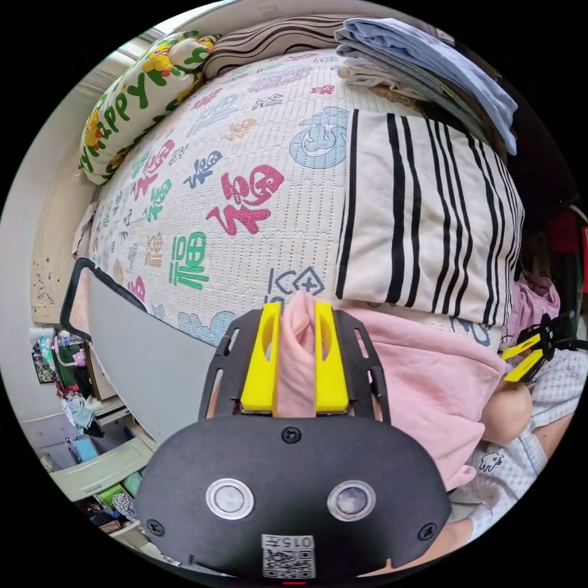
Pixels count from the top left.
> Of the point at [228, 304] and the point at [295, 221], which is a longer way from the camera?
The point at [228, 304].
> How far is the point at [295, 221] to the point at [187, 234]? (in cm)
22.4cm.
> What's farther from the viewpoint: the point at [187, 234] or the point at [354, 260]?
The point at [187, 234].
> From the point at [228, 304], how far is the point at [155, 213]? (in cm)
35.0cm.
